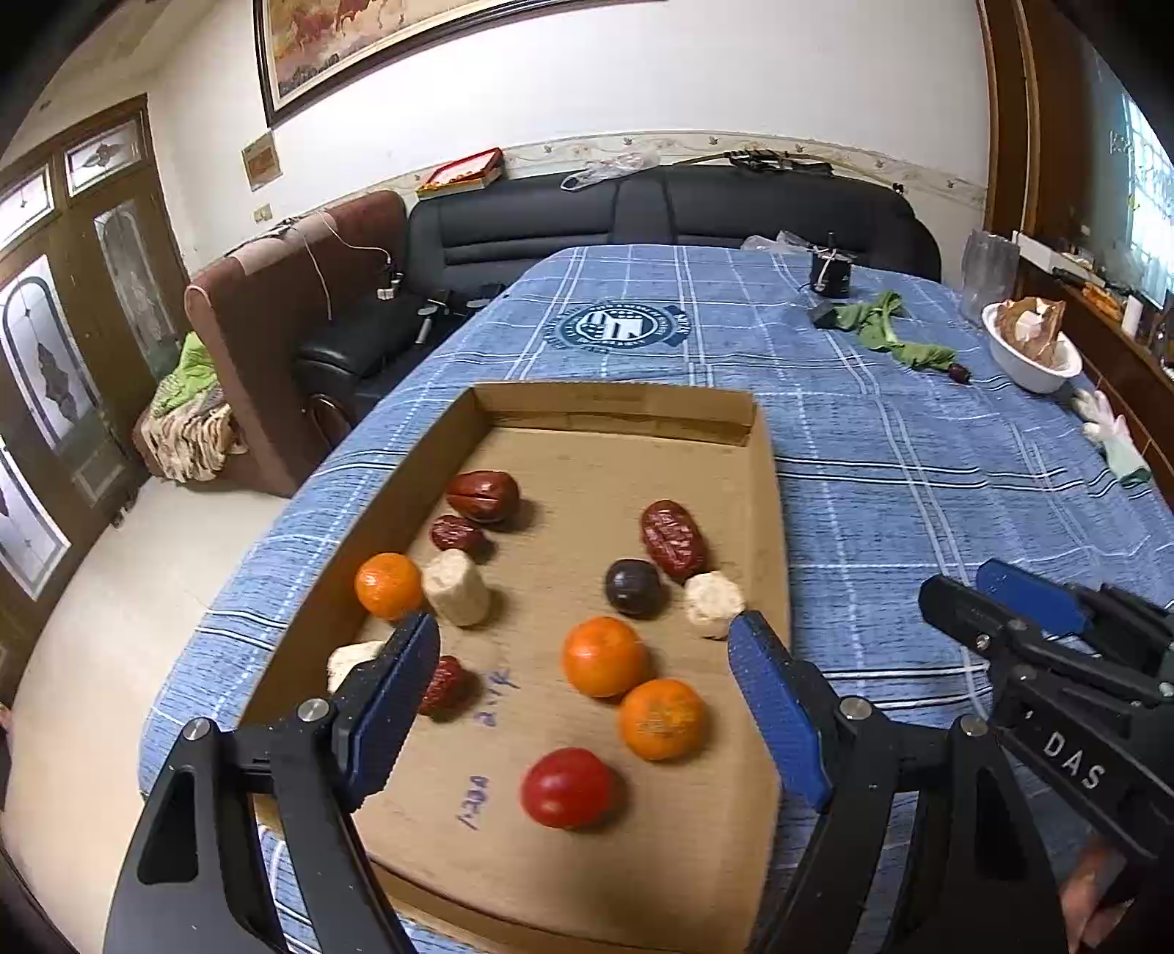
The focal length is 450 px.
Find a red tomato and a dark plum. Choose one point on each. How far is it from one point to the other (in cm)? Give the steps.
Red tomato: at (568, 788), depth ≈ 12.6 cm
Dark plum: at (632, 585), depth ≈ 19.6 cm
Gap in the image plane ≈ 6.2 cm
Depth gap = 19.6 - 12.6 = 7.0 cm
Distance = sqrt(gap in the image plane^2 + depth gap^2) = sqrt(6.2^2 + 7.0^2) = 9.4 cm
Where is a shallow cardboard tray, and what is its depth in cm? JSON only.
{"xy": [763, 514], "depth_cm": 22.3}
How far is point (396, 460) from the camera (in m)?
0.313
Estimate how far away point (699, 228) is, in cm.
115.6
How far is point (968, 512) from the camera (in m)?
0.226
